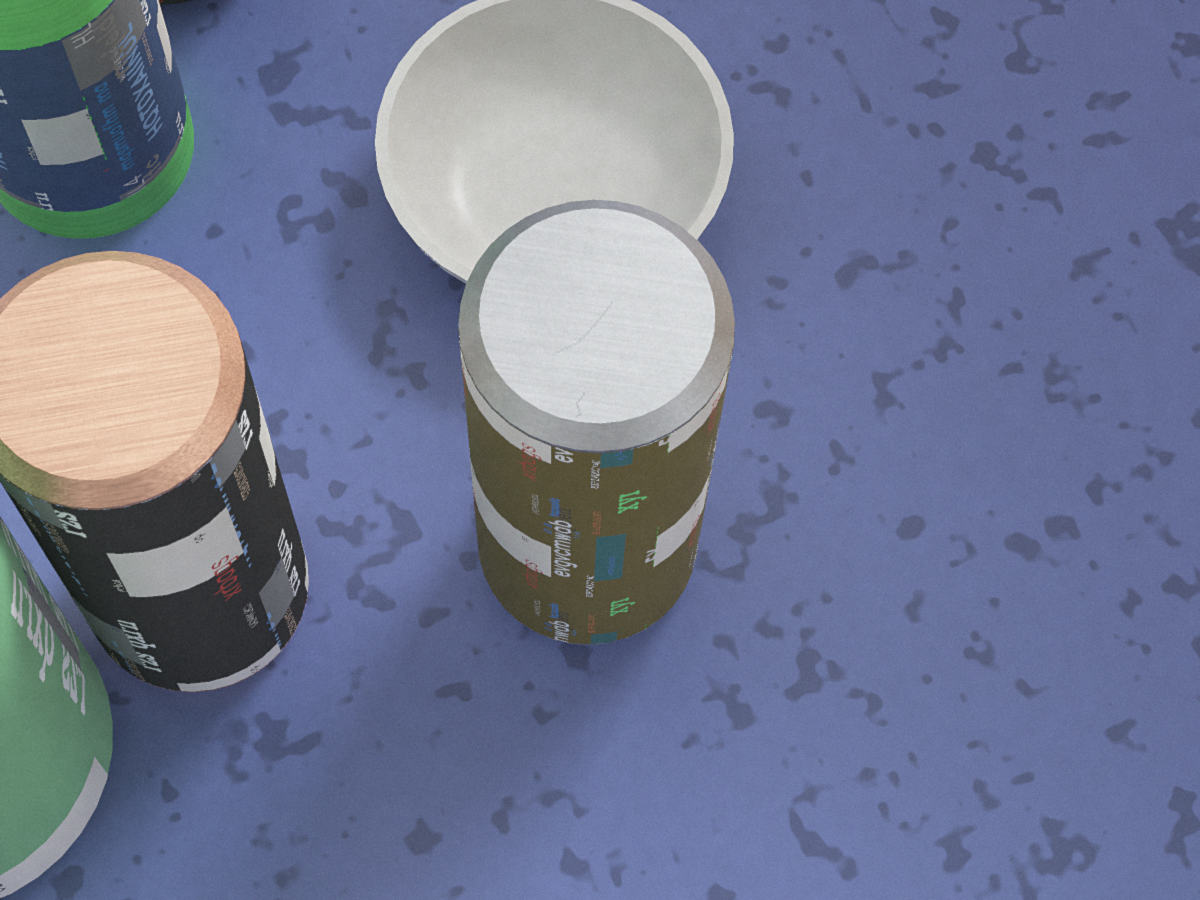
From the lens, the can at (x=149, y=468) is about 43.2cm away.
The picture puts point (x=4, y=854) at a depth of 50.4cm.
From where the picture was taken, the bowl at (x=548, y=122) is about 60.8cm away.
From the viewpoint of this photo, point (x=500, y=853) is 54.2cm away.
